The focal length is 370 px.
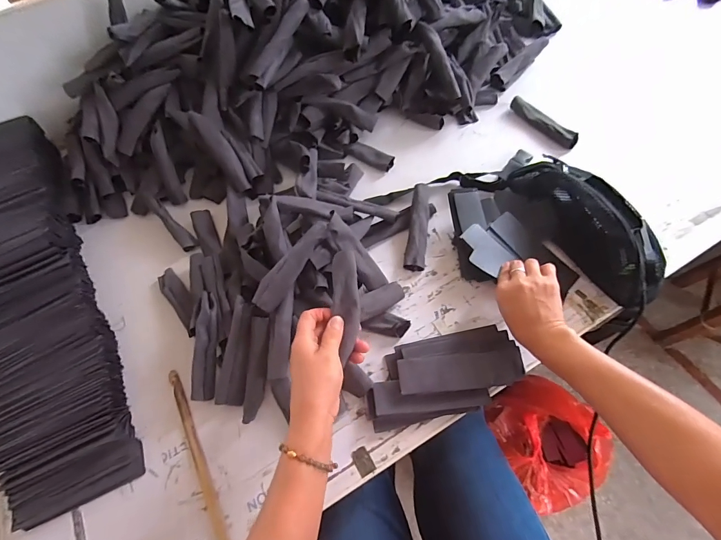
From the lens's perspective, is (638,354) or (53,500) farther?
(638,354)

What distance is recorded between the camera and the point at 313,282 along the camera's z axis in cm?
53.1

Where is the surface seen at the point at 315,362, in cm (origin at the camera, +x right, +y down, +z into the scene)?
(-4.7, 9.8, 38.7)

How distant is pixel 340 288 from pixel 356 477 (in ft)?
0.803

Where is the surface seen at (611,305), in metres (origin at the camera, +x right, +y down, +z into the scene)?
(0.376, 0.054, 0.548)

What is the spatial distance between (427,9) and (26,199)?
765 mm

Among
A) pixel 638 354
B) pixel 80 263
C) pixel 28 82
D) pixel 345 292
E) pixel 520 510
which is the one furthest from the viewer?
pixel 638 354

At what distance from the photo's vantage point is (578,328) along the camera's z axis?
54.2 cm

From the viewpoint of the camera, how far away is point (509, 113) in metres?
0.742

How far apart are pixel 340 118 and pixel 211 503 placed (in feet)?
2.168

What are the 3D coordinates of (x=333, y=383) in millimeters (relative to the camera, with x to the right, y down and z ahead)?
(-29, 119, 383)

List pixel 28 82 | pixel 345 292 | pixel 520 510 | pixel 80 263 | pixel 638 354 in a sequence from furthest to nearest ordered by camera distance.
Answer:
1. pixel 638 354
2. pixel 28 82
3. pixel 80 263
4. pixel 520 510
5. pixel 345 292

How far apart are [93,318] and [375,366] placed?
0.435m

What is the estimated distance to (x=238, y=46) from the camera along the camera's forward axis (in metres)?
0.615

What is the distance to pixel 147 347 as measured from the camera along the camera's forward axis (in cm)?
56.2

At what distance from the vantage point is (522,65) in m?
0.774

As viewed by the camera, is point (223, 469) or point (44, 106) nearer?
point (223, 469)

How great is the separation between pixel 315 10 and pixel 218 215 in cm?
39.5

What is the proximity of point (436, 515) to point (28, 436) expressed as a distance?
1.860 feet

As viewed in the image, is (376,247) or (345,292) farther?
(376,247)

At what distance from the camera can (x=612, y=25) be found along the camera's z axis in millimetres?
944

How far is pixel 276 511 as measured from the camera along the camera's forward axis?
323mm

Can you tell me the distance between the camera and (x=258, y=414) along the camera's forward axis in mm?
502
